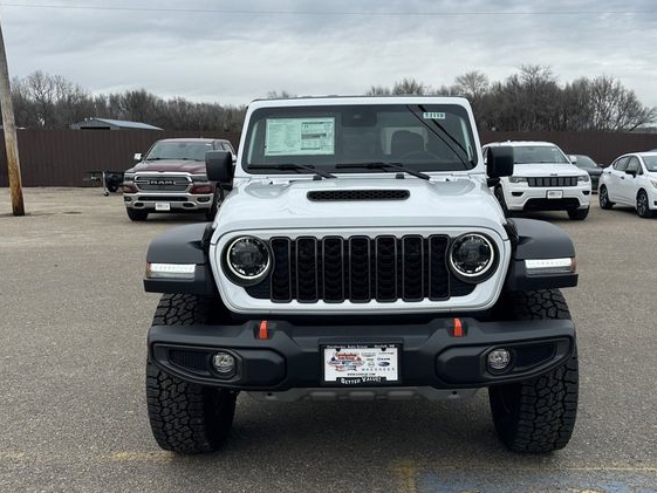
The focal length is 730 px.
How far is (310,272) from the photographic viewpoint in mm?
3219

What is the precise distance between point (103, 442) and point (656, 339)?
4293mm

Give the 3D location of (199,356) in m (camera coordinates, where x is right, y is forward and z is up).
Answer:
(-0.56, 3.16, -0.48)

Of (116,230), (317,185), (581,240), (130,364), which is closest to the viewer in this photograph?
(317,185)

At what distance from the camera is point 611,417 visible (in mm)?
4115

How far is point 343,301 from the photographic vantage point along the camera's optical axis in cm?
322

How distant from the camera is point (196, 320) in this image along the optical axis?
3.45 meters

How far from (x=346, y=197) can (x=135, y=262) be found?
6917 millimetres

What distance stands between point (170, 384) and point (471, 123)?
251 centimetres

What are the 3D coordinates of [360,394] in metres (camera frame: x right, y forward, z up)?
(0.14, 3.11, -0.64)

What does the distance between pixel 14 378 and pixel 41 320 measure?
1.80m

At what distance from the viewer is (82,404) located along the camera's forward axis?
4515 mm

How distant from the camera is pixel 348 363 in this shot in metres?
3.06

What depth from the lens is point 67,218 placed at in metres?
16.8

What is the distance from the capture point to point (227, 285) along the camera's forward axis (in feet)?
10.8

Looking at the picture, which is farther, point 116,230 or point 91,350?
point 116,230

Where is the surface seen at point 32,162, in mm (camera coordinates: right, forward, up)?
(-12062, 30277, 3419)

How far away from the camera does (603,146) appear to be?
34259 mm

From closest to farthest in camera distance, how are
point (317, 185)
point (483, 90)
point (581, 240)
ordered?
1. point (317, 185)
2. point (581, 240)
3. point (483, 90)

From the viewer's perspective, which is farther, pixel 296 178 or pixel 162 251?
pixel 296 178

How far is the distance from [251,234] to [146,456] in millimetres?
1388

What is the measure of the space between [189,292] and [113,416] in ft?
4.68

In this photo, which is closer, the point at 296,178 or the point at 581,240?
the point at 296,178
